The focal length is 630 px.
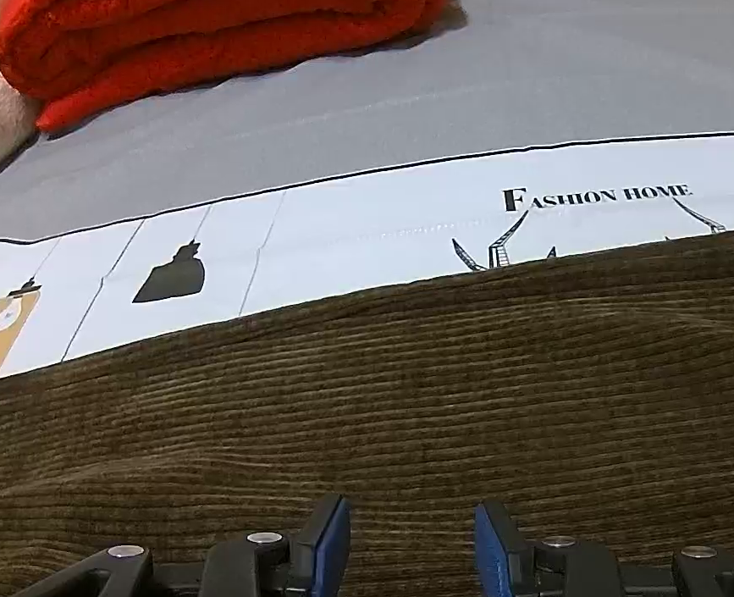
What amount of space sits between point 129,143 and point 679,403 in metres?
0.65

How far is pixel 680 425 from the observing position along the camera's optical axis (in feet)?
0.80

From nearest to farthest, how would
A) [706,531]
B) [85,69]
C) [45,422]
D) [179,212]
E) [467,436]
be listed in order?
[706,531] < [467,436] < [45,422] < [179,212] < [85,69]

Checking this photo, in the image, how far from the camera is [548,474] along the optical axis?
24.2 cm

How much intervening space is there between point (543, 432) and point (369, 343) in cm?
10.7

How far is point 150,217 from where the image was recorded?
1.778 feet

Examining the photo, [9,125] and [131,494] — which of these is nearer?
[131,494]

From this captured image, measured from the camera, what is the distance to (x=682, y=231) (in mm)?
356

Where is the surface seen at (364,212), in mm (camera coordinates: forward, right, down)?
(455, -2, -62)

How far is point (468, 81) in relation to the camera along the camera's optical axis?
1.935ft

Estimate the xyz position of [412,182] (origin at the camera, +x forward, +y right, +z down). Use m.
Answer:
(0.467, 0.033, -0.087)

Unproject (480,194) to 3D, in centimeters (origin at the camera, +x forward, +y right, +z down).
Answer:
(43.5, 7.8, -7.4)

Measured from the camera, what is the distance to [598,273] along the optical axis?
0.33 m

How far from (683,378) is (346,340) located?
171 mm

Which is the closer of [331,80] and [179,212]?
[179,212]

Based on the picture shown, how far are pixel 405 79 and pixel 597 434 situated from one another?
18.84 inches

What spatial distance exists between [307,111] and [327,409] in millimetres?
407

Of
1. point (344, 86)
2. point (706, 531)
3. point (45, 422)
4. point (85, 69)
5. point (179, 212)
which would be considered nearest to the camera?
point (706, 531)

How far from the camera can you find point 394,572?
0.22 metres

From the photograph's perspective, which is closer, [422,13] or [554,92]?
[554,92]

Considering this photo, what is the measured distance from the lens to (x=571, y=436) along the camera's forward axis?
253mm

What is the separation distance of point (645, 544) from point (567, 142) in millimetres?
336

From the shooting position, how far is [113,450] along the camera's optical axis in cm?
32.3
